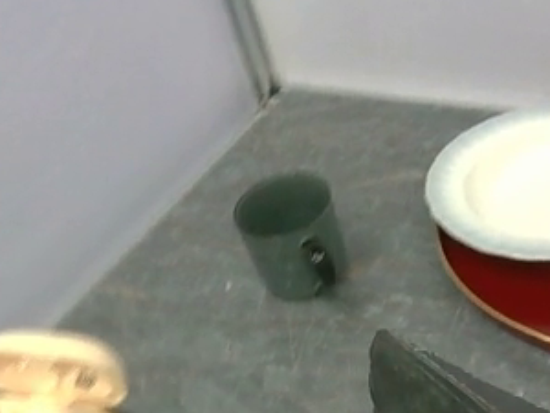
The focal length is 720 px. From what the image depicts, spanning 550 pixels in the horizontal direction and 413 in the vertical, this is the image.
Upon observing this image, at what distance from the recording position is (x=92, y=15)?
798 millimetres

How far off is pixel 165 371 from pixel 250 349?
0.08 metres

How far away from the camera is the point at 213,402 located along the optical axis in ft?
2.00

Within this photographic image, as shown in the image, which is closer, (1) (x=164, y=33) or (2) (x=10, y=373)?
(2) (x=10, y=373)

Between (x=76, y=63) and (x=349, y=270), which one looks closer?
(x=349, y=270)

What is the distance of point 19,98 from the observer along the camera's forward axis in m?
0.74

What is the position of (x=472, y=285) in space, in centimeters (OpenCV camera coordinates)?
(16.2, 6.6, 62.0)

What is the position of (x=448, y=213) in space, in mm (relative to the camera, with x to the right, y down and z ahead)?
(149, 7, 653)

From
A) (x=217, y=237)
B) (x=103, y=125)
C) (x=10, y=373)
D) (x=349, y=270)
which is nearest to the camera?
(x=10, y=373)

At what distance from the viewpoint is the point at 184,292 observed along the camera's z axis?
0.73 meters

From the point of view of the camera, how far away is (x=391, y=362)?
0.451 feet

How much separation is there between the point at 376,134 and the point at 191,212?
229mm

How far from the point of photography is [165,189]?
0.94m

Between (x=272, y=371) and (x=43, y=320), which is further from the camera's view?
(x=43, y=320)

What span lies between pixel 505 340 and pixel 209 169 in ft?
1.41

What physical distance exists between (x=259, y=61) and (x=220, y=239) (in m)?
0.33

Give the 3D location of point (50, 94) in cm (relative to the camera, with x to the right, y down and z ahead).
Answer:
(-24.7, -12.4, 77.2)

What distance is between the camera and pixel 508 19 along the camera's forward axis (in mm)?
784

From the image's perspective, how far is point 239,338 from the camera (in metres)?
0.66

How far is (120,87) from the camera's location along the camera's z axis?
2.780ft

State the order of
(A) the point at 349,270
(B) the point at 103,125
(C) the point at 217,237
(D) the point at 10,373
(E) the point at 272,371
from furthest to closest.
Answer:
(B) the point at 103,125 > (C) the point at 217,237 > (A) the point at 349,270 > (E) the point at 272,371 > (D) the point at 10,373

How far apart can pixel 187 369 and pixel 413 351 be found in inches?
21.31

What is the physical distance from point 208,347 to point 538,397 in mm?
280
